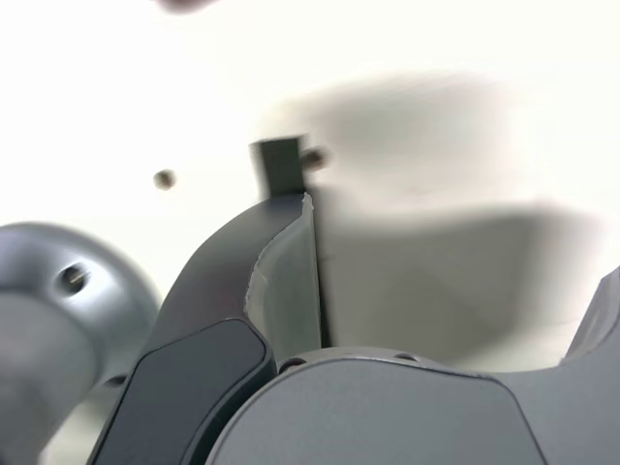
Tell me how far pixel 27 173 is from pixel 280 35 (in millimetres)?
124

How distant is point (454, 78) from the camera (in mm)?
132

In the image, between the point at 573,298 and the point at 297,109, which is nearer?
the point at 297,109

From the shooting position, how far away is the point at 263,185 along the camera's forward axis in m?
0.16

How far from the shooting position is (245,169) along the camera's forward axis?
153 millimetres

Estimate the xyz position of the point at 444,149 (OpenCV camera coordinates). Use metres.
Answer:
(0.052, -0.032, 0.143)

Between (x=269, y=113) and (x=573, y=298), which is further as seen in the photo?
(x=573, y=298)

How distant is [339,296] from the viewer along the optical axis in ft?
0.58

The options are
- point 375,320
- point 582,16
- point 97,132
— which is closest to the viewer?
point 582,16

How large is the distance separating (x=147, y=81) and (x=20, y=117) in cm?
5.8

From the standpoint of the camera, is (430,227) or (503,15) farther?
(430,227)

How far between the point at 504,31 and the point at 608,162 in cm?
6.4

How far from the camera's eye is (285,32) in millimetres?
130

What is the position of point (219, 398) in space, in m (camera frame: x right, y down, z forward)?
(-0.015, 0.028, 0.063)

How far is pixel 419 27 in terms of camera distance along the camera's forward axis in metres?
0.13

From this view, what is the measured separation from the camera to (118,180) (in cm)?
16.0

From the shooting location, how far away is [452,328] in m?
0.18

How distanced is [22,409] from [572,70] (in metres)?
0.23

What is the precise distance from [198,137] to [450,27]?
9.9 cm

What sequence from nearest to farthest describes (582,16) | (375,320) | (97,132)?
(582,16) < (97,132) < (375,320)

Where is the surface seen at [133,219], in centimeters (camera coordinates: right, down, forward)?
(-7.7, -0.6, 16.8)

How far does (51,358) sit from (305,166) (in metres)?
0.13

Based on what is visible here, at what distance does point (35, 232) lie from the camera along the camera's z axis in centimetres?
16.5
